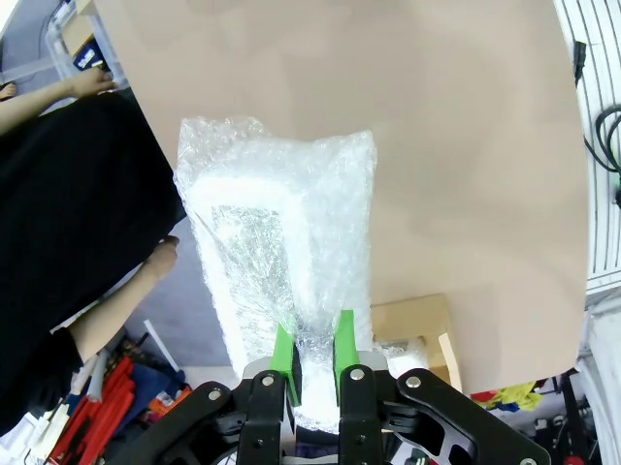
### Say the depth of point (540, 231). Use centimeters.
Depth: 44 cm.

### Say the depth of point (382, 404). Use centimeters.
Depth: 10 cm.

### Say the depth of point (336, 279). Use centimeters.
Depth: 13 cm.

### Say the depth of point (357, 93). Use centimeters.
Depth: 41 cm.

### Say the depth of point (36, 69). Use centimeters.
Depth: 131 cm.

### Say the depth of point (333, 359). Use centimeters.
Depth: 13 cm.

